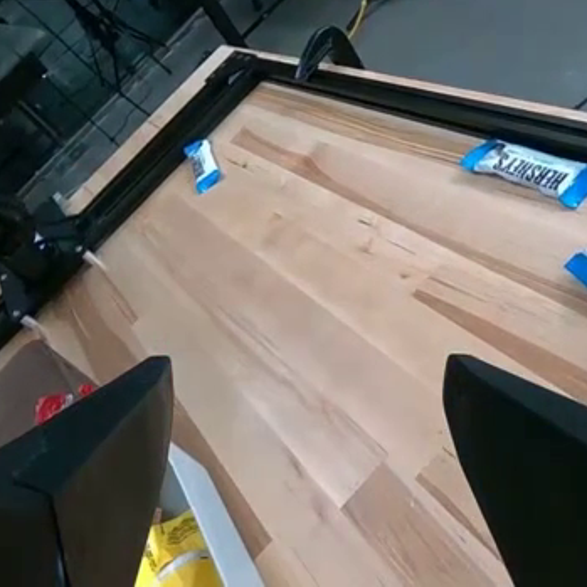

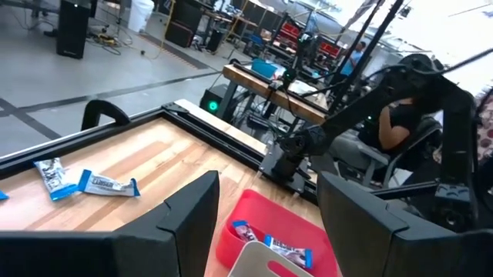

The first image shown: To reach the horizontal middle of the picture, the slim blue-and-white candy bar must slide left.
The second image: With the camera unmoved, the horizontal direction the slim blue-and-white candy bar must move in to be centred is right.
